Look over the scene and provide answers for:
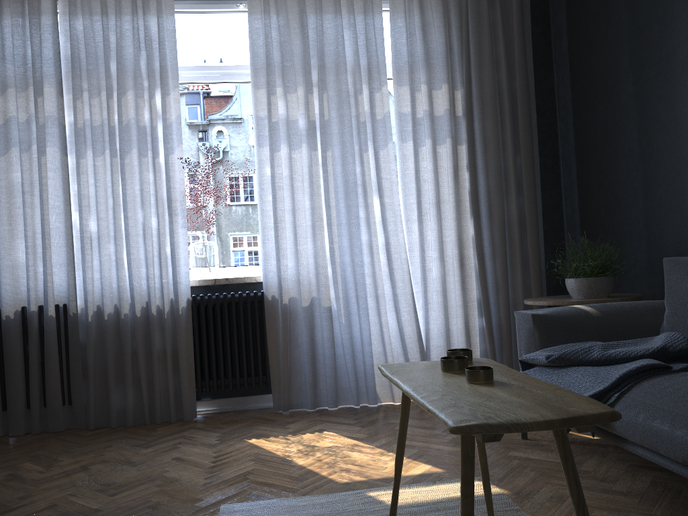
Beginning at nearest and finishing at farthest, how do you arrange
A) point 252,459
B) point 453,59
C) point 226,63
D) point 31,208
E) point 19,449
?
point 252,459, point 19,449, point 31,208, point 453,59, point 226,63

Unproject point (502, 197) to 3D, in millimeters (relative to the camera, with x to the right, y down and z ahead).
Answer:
(1007, -448, 3792)

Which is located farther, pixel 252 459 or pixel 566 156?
pixel 566 156

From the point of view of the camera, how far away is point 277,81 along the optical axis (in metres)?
3.67

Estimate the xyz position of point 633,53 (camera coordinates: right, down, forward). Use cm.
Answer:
(157, -116, 323)

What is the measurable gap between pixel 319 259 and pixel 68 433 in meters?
1.76

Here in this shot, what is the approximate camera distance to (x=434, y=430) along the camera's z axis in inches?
118

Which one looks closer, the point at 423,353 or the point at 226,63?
the point at 423,353

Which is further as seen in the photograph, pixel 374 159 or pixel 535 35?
pixel 535 35

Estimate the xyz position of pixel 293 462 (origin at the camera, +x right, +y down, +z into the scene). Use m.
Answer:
(-0.22, 0.86, 2.62)

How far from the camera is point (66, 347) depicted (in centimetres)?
350

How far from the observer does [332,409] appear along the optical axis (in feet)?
11.8

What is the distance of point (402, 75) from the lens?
377 centimetres

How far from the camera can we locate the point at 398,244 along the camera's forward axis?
12.1ft

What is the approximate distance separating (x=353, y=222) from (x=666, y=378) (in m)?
2.09

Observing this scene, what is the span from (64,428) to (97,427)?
0.60 ft

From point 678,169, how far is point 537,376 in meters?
1.39

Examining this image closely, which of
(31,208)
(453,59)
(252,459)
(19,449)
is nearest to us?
(252,459)

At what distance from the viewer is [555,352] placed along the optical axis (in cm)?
247

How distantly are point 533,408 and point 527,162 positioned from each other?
118 inches

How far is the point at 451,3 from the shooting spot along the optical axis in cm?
378

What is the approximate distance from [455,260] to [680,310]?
5.09 ft

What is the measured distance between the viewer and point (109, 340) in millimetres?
3473
